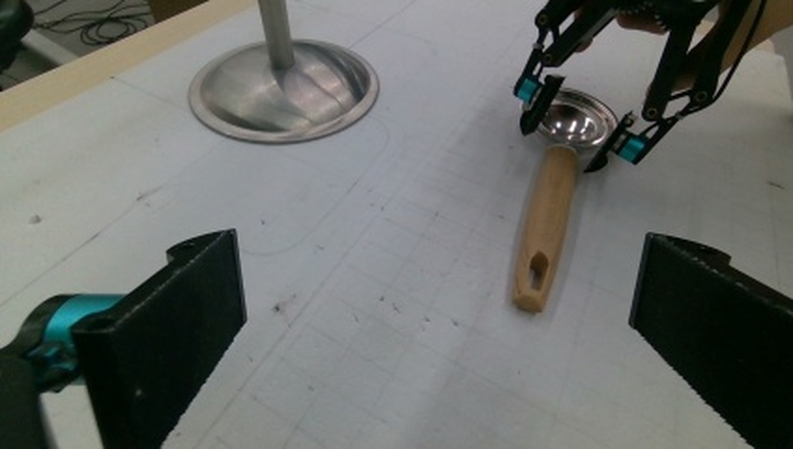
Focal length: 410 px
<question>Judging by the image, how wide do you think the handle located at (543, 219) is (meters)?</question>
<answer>about 0.023 meters</answer>
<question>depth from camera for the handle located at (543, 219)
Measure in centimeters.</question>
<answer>about 23.0 centimeters</answer>
